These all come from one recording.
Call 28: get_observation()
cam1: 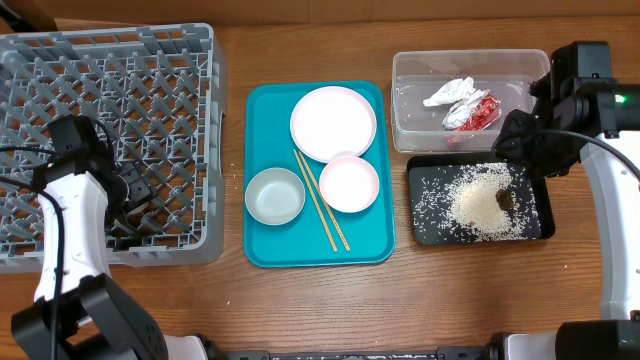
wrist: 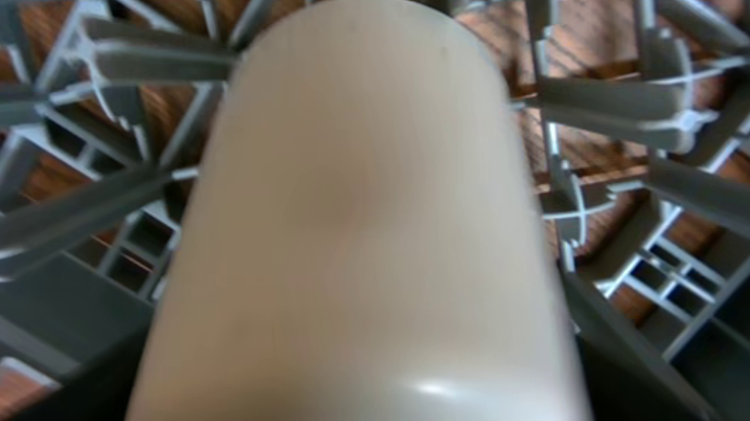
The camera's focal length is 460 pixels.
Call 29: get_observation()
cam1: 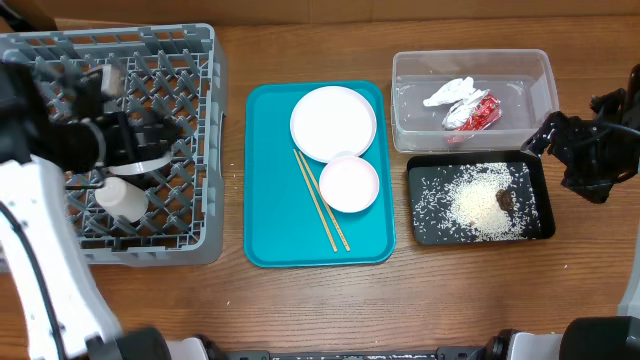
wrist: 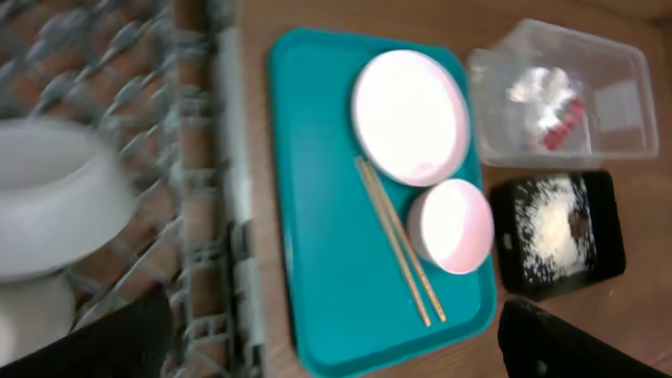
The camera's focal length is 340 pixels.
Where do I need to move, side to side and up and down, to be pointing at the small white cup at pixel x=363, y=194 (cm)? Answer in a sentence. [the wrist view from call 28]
You'd go 0.1 cm right and 3.8 cm up.
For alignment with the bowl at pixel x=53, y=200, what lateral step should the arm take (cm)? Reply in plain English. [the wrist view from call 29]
16.7 cm left to line up with the bowl at pixel x=53, y=200.
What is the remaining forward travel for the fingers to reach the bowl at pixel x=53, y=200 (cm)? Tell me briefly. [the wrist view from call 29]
10.6 cm from the fingertips.
